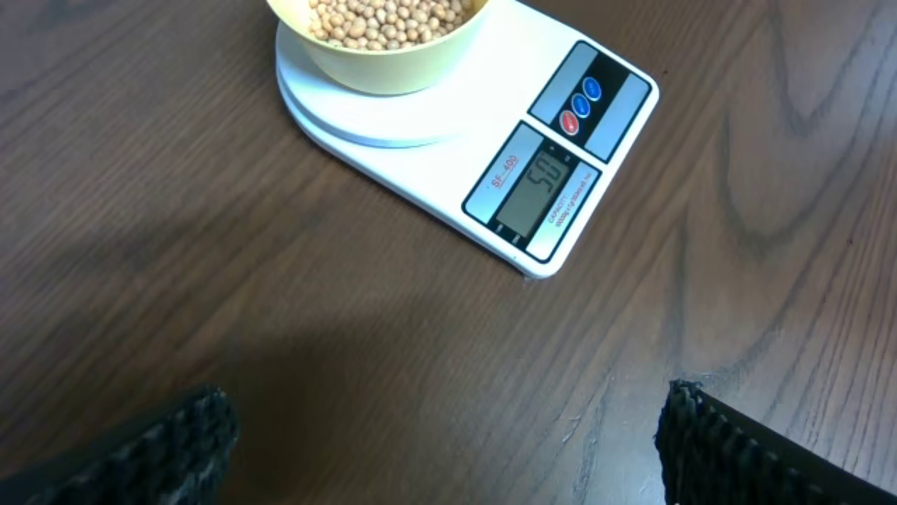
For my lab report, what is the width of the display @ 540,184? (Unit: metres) Around 0.020 metres across.
